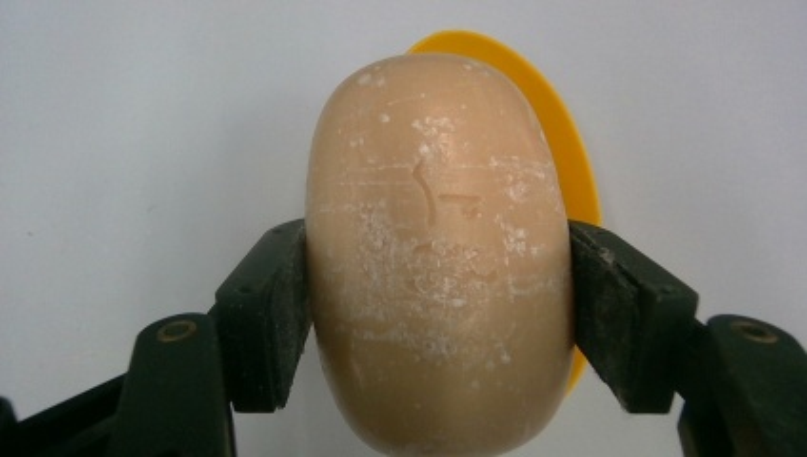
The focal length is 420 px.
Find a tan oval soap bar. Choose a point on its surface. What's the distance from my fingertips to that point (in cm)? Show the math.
Where the fingertips would meet: at (435, 252), depth ≈ 11.2 cm
Tan oval soap bar: at (438, 229), depth ≈ 7.3 cm
Forward = object depth − fingertip depth = 7.3 − 11.2 = -3.9 cm
Right of the fingertips ≈ -0.3 cm
Down from the fingertips ≈ -0.6 cm
Total distance = √(forward² + right² + down²) = √((-3.9)² + (-0.3)² + (-0.6)²) = 4.0 cm
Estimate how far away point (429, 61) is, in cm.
8.5
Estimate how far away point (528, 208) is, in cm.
7.8
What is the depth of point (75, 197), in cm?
18.5
